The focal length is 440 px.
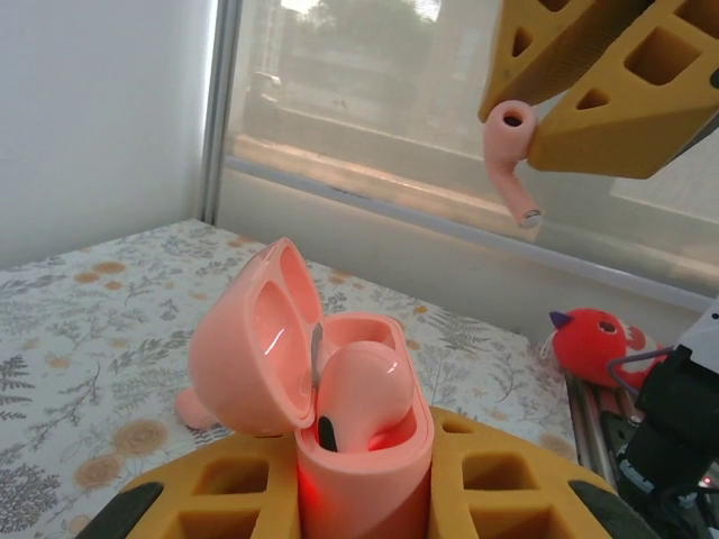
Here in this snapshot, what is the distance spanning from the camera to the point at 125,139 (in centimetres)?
70.1

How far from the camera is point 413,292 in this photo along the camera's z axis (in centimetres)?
85.2

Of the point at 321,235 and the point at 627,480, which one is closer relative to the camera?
the point at 627,480

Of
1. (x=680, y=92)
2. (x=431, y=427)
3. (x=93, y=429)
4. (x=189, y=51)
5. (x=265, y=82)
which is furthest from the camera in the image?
(x=265, y=82)

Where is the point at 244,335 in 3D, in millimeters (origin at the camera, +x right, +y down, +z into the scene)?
(-15, 9, 62)

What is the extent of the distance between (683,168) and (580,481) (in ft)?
2.60

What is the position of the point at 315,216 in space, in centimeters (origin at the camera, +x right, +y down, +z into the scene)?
(-7.8, -10.6, 87.5)

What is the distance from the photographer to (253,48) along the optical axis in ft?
2.66

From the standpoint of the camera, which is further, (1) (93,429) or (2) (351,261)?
(2) (351,261)

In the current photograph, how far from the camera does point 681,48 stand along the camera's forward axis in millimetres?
92

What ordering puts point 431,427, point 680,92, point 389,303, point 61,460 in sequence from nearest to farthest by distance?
point 431,427, point 680,92, point 61,460, point 389,303

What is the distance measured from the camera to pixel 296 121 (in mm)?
832

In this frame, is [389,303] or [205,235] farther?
[205,235]

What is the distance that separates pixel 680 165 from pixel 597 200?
0.12 metres

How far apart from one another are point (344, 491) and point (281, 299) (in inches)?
1.38

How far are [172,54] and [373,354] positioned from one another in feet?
2.69

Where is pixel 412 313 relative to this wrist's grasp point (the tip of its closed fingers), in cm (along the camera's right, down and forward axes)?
(8.9, 3.4, 59.6)

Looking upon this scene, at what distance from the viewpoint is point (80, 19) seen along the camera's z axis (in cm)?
57.4

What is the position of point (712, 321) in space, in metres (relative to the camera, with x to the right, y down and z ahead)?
(0.304, 0.044, 0.371)

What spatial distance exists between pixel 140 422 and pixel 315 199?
0.57 meters

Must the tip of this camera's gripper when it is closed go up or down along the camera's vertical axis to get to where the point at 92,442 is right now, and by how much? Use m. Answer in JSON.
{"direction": "down", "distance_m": 0.102}

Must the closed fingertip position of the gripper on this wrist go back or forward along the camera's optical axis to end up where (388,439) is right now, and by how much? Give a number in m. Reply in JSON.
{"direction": "back", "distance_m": 0.023}

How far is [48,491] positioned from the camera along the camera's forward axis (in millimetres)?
303

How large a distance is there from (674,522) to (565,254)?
0.45 meters

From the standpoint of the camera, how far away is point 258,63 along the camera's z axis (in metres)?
0.82

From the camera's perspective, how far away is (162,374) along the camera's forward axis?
1.430 ft

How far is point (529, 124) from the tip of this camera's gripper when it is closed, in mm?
80
